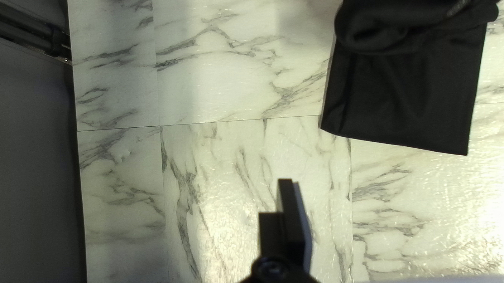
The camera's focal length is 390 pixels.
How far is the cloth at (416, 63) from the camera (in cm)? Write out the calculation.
Physical span ≈ 20.1 cm
Endpoints: (334, 51), (478, 73)
Span in pixels = √((478 − 334)² + (73 − 51)²) = 146 px
Distance from the camera = focal length × physical span / span in pixels = 390 × 20.1 / 146 = 53.7 cm
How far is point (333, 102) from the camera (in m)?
0.579
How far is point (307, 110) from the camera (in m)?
0.596
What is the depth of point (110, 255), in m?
0.685
